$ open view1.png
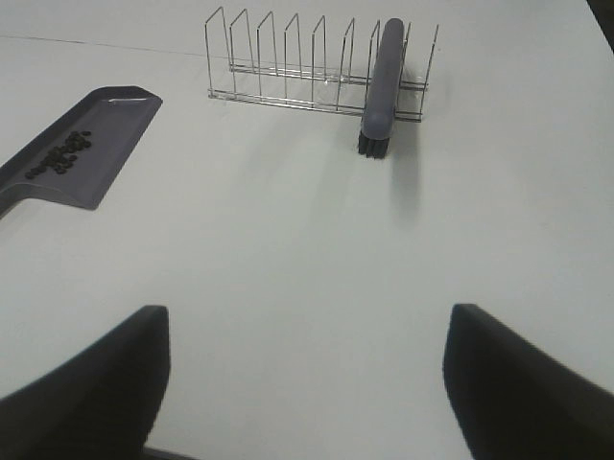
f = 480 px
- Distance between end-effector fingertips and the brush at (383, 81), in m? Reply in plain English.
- Roughly 0.424 m.
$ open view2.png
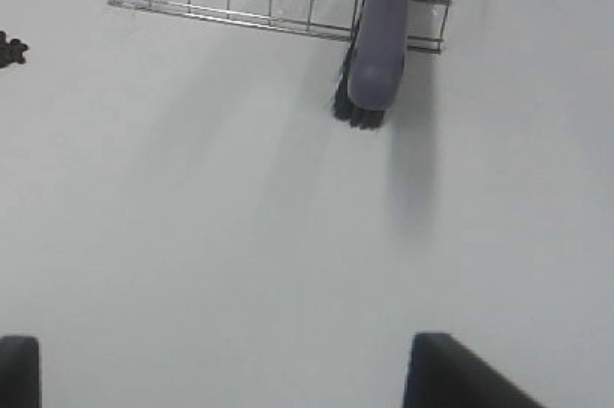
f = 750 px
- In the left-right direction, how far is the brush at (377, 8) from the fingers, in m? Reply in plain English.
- Roughly 0.107 m to the right.
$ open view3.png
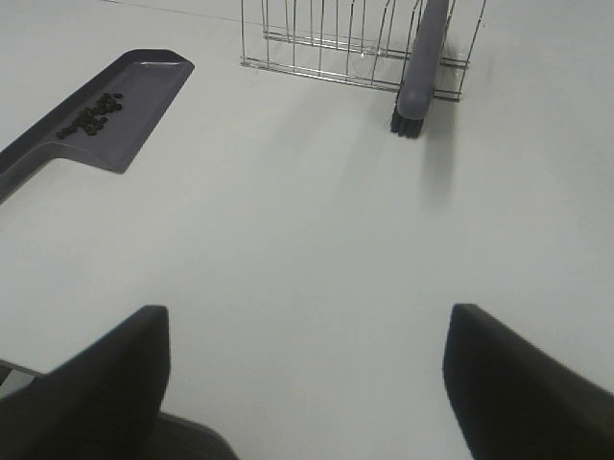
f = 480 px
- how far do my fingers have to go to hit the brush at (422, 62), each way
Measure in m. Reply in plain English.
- I'd say 0.120 m to the right, 0.042 m up and 0.388 m forward.
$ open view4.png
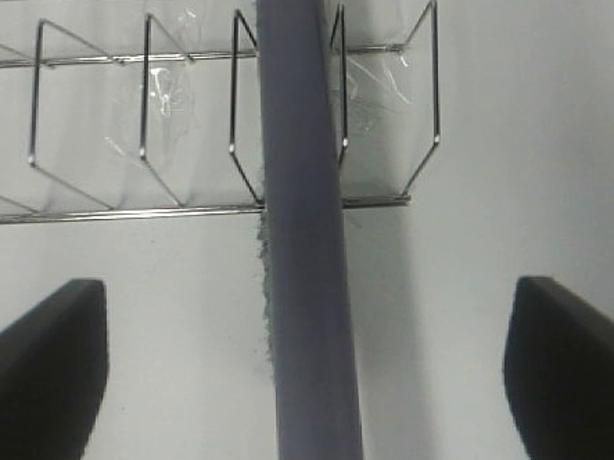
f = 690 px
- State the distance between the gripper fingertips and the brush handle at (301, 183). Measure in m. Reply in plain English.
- Distance is 0.136 m.
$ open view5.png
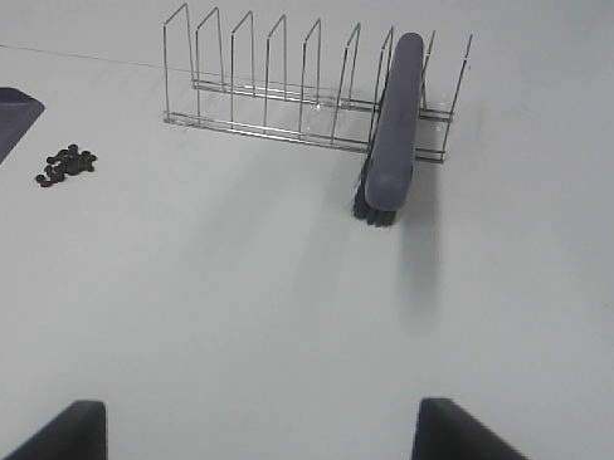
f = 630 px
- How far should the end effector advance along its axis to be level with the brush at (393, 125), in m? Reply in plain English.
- 0.379 m from the fingertips.
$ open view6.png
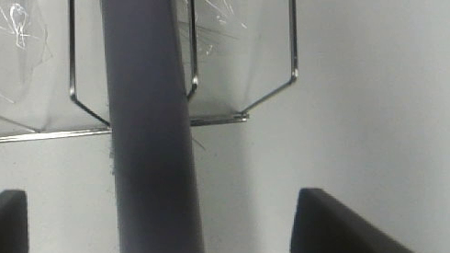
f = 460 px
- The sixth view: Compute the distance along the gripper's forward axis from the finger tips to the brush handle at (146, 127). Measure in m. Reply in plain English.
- It's 0.045 m.
